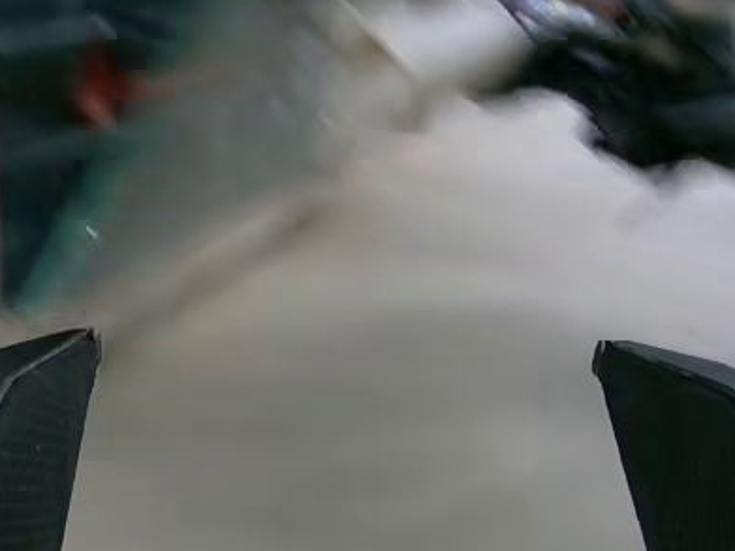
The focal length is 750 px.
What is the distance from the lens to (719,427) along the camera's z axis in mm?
78

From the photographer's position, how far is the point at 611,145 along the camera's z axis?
334 mm

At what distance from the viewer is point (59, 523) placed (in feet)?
0.26

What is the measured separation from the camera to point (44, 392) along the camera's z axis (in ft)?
0.25

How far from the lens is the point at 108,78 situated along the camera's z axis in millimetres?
261

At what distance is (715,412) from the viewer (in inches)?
3.11

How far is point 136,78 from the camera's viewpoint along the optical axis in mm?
275

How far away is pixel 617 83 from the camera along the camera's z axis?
0.33m
